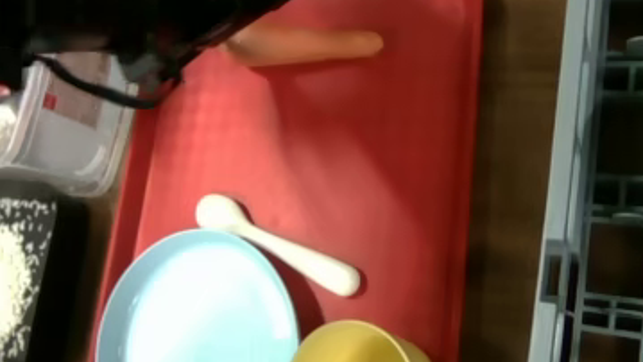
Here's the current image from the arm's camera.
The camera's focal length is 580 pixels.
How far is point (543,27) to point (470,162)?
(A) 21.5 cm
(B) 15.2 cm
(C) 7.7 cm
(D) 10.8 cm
(D) 10.8 cm
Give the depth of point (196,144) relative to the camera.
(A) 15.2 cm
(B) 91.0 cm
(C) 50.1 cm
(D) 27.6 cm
(C) 50.1 cm
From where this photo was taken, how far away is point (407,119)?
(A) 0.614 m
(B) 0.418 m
(B) 0.418 m
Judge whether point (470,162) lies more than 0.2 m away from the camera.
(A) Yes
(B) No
(A) Yes
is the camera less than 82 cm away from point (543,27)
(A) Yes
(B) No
(A) Yes
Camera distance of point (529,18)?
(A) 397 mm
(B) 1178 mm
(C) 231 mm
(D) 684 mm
(A) 397 mm
